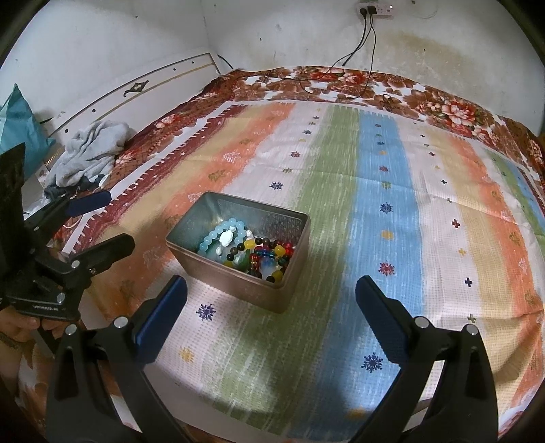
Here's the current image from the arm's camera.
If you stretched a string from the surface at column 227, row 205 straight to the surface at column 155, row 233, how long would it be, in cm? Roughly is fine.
15
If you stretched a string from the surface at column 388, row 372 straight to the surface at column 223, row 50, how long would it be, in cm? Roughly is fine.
154
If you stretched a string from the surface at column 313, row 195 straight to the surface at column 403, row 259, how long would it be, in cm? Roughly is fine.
17
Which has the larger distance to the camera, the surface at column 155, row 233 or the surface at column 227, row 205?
surface at column 155, row 233
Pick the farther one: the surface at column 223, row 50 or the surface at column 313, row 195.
surface at column 223, row 50
